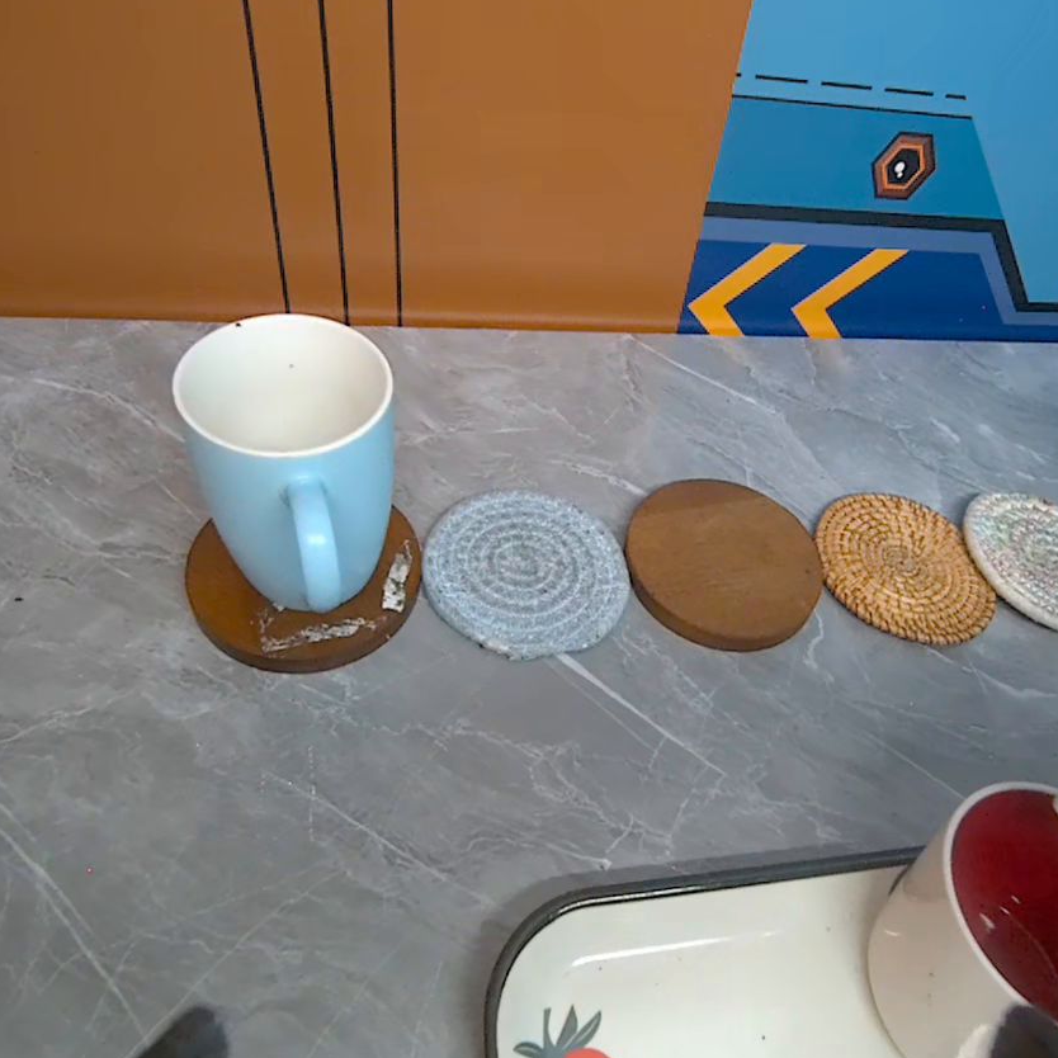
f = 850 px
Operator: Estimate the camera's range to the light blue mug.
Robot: ~37.1 cm.
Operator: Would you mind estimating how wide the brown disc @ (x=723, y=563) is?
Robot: ~10.7 cm.
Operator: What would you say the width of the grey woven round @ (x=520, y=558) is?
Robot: ~10.4 cm.
